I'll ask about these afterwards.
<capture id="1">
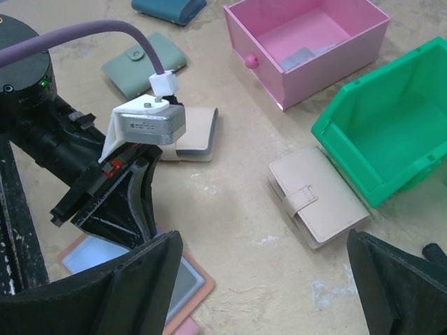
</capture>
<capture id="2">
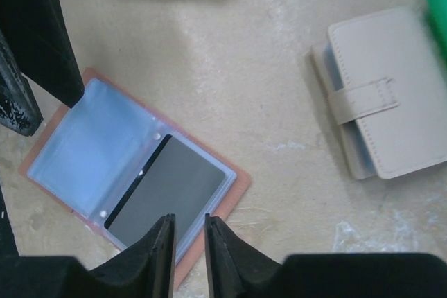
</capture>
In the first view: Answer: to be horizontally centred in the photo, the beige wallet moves left.
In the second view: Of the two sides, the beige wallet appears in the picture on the right.
